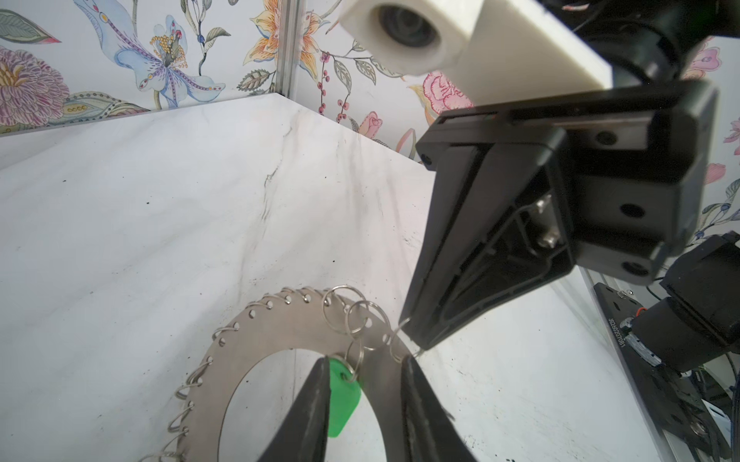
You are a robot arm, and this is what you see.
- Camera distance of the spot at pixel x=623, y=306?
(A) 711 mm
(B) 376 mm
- B
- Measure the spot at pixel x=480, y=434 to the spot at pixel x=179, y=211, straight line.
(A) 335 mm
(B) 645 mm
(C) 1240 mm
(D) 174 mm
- A
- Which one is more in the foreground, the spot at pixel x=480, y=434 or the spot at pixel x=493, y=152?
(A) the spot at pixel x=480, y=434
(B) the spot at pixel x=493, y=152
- B
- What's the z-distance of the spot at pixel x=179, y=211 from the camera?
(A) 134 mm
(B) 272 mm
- B
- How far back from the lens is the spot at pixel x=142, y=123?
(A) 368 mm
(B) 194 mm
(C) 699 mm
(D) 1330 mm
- A
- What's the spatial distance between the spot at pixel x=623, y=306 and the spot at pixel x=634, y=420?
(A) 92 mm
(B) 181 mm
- B
